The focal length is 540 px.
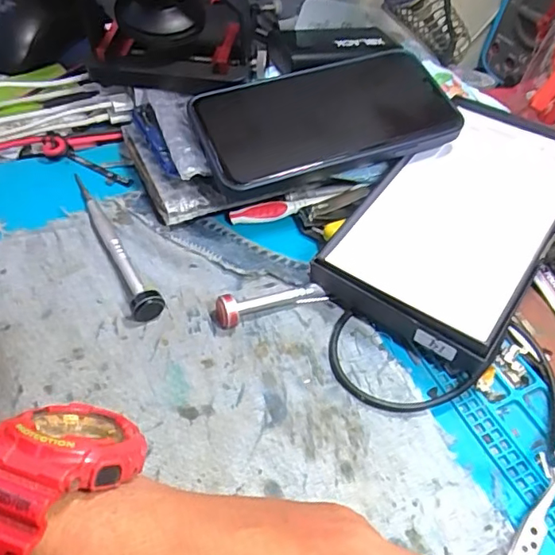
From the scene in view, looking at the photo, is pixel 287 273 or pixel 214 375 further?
pixel 287 273

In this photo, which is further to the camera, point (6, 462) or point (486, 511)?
point (486, 511)

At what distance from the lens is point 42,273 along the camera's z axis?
298 mm

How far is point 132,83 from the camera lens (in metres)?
0.368

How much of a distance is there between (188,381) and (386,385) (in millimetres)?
101

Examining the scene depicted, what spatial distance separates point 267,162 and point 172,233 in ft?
0.240

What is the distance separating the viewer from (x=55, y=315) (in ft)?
0.929

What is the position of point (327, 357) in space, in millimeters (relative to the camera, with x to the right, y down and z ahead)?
(27, 43, 288)

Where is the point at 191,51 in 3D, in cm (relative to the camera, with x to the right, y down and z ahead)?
(-5.7, -15.0, 35.8)

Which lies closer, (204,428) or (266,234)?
(204,428)

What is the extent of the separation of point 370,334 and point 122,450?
0.516ft

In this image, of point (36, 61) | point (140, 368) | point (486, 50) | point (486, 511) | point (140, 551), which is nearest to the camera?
point (140, 551)

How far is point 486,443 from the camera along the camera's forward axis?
266 millimetres

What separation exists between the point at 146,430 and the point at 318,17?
1.003 ft

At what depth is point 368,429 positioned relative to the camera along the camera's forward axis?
0.868 ft

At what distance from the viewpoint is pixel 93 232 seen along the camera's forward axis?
1.061 feet

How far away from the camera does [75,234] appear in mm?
320

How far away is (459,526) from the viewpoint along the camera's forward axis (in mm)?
239

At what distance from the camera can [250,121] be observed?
32.2cm

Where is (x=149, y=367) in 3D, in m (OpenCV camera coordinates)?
(-0.064, 0.045, 0.272)

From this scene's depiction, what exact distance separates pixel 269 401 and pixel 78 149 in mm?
225

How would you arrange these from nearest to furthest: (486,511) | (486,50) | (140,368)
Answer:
(486,511)
(140,368)
(486,50)

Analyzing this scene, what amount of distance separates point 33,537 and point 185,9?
30.3 centimetres
